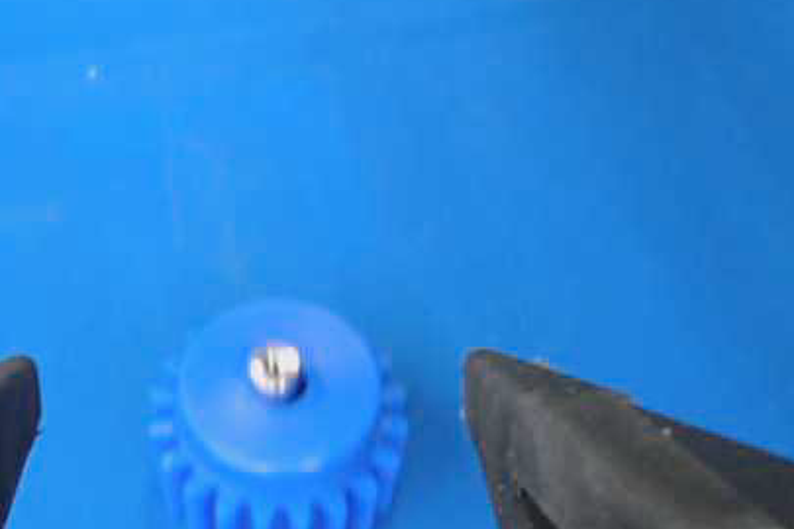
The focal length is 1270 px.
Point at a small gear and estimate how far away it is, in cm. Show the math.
Pixel: (277, 428)
Edge pixels: (185, 351), (372, 526)
Size in pixels = √((372 − 185)² + (526 − 351)²) = 256 px
Actual size ≈ 6.4 cm
Distance from the camera = focal length × actual size / size in pixels = 1270 × 6.4 / 256 = 31.8 cm
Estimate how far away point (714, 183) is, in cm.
39.2
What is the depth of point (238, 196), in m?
0.390
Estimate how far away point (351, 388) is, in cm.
30.3
